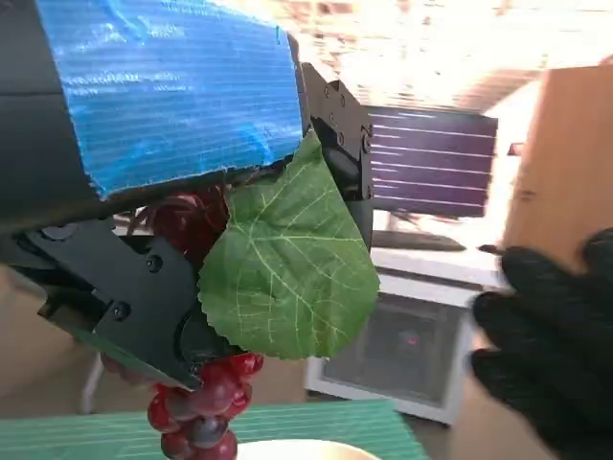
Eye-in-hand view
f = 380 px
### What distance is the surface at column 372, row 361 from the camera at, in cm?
Around 144 centimeters.

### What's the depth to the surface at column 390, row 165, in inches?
Estimated at 55 inches.

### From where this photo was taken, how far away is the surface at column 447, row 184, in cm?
The surface at column 447, row 184 sits about 142 centimeters away.

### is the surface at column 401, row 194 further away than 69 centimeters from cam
yes

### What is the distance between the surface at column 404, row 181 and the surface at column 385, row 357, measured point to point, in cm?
Best guess: 68 centimeters.

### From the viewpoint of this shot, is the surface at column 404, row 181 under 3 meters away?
yes

